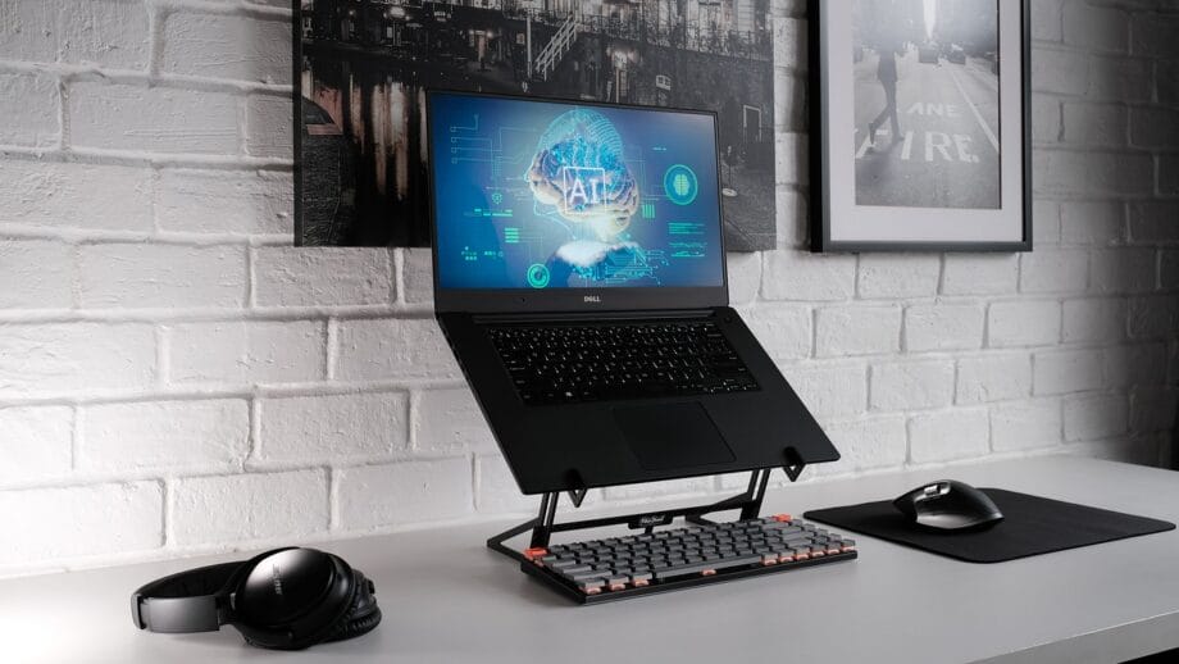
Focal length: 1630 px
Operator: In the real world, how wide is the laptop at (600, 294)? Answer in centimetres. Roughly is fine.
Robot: 31
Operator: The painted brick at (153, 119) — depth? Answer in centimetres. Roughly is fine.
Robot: 164
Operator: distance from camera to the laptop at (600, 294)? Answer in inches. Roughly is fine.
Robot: 67
